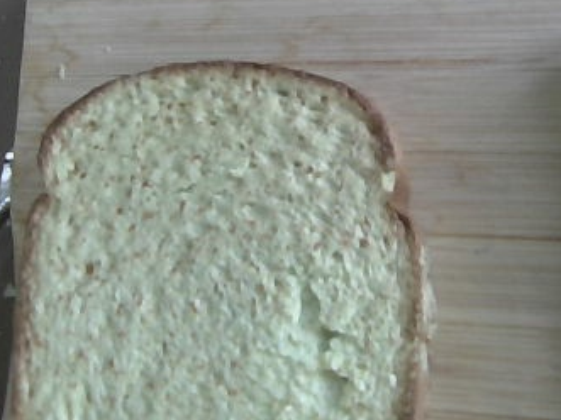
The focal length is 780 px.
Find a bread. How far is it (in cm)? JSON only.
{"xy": [226, 302], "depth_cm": 20.3}
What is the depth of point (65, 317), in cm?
21.0
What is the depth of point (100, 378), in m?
0.21
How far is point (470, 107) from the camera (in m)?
0.22
